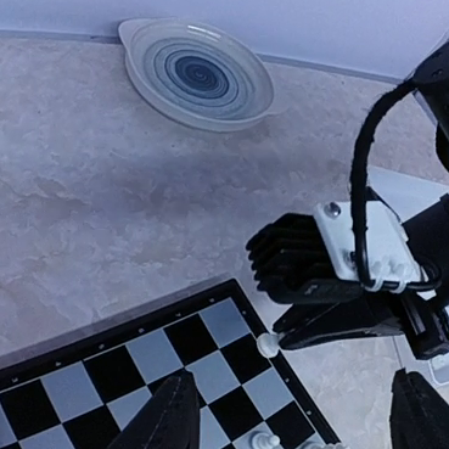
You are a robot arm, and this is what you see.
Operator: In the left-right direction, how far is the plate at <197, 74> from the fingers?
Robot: 106 millimeters left
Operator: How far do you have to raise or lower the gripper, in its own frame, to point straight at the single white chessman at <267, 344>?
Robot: 127 millimeters down
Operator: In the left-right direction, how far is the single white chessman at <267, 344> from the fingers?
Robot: 15 millimeters left
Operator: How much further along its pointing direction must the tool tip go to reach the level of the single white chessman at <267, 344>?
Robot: 132 millimeters
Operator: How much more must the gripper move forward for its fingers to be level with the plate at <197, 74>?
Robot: 432 millimeters
